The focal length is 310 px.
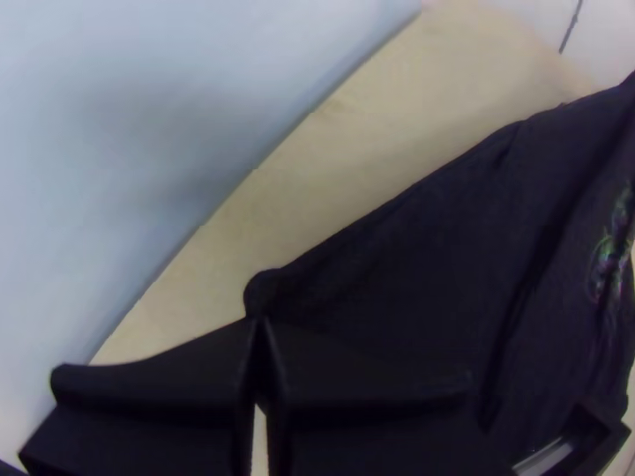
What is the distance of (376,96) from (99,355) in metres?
0.436

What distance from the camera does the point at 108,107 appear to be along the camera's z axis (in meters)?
0.161

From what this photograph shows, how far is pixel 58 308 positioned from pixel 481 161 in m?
0.457

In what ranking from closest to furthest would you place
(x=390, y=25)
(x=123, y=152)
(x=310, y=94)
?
(x=123, y=152)
(x=310, y=94)
(x=390, y=25)

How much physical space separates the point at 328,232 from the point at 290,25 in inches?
9.05

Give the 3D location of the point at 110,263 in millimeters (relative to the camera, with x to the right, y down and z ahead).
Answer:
(-190, 23, 235)

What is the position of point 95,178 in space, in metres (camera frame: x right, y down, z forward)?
(-0.164, -0.047, 0.182)

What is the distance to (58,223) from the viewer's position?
0.546 ft

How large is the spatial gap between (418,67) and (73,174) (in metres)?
0.439

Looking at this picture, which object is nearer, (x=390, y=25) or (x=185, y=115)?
(x=185, y=115)

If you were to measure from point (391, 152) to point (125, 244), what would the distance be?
0.287 m

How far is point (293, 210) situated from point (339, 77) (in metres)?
0.227

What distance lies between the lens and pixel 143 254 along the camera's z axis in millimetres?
269

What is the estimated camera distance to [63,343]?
21.2cm

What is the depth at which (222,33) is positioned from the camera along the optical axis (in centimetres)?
21.1

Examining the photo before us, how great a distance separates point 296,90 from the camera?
35.3 centimetres

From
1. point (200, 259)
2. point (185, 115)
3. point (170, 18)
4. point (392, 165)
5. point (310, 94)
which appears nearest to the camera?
point (170, 18)

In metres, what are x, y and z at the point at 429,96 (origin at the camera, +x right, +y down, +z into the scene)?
(0.154, -0.183, 0.353)

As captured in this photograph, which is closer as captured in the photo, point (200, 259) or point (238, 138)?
point (200, 259)

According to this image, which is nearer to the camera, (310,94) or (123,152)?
(123,152)

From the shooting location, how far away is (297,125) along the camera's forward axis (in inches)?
13.61

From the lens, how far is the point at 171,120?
22.1 centimetres

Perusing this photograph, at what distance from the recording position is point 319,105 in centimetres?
35.7
